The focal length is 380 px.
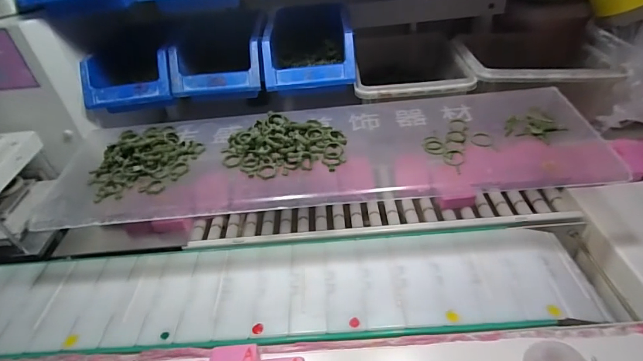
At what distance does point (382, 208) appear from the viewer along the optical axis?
50.3cm

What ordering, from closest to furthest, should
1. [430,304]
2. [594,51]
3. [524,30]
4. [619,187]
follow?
[430,304], [619,187], [594,51], [524,30]

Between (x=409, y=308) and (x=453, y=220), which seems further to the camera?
(x=453, y=220)

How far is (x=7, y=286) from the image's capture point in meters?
0.445

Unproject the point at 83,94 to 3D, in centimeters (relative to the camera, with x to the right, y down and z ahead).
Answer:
(-32.7, -11.8, 51.7)

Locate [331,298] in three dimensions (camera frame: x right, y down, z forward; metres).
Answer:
(0.011, 0.122, 0.398)

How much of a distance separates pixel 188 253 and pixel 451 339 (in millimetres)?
308

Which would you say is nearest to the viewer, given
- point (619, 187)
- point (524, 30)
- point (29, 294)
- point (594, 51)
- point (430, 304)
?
point (430, 304)

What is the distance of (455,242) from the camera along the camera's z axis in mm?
434

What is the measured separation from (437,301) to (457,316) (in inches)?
0.91

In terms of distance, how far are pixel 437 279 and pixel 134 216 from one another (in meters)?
0.323

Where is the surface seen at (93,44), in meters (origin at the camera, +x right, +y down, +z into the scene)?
(-0.316, -0.188, 0.519)

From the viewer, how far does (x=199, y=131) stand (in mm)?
493

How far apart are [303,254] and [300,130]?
0.475 feet

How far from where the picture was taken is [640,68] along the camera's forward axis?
0.509 m

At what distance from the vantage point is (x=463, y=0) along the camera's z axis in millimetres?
603

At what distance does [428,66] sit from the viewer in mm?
642

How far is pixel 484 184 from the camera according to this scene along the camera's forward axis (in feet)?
1.658

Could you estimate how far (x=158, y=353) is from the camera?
37.8cm

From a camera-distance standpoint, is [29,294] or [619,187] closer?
[29,294]

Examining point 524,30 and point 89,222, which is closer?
point 89,222

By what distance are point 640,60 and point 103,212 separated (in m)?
0.702

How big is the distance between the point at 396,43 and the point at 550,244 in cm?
40.2
